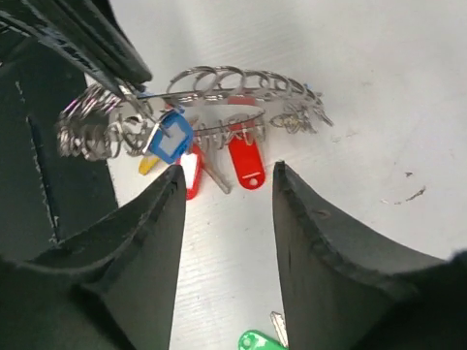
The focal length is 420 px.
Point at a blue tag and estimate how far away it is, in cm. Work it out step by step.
Position in the image: (167, 147)
Edge pixels: (159, 156), (184, 118)
Size in pixels = sqrt((184 - 159)^2 + (156 - 118)^2) = 45 px
Actual size: about 2.1 cm
Depth = focal length * actual size / size in pixels = 420 * 2.1 / 45 = 19.6 cm
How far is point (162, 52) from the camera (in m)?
0.37
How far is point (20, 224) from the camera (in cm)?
36.6
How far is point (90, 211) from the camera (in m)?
0.36
